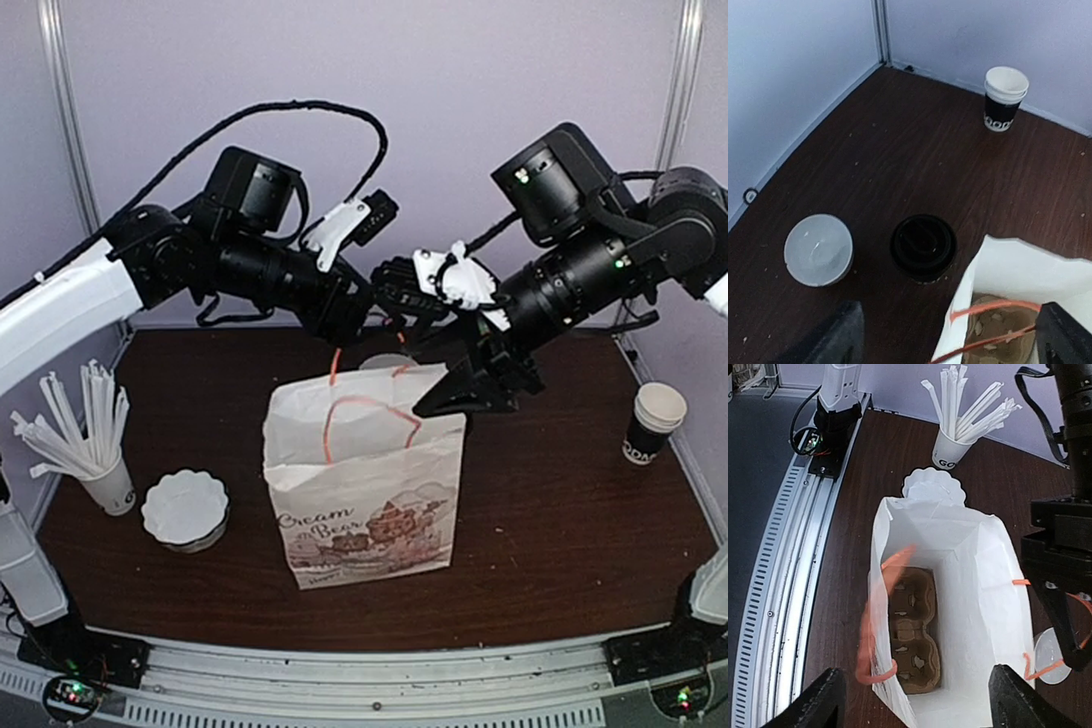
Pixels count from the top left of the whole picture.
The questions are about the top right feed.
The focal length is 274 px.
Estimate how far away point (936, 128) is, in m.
0.608
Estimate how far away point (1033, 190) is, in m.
0.528
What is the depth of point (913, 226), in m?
0.344
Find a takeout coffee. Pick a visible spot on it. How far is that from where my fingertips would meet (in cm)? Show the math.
Where the fingertips would meet: pixel (950, 319), depth ~ 9.3 cm
Takeout coffee: pixel (922, 248), depth ~ 33.1 cm
Forward = object depth - fingertip depth = 33.1 - 9.3 = 23.8 cm
Right of the fingertips ~ -3.2 cm
Down from the fingertips ~ 3.5 cm
Straight-line distance = sqrt(forward**2 + right**2 + down**2) = sqrt(23.8**2 + (-3.2)**2 + 3.5**2) = 24.3 cm
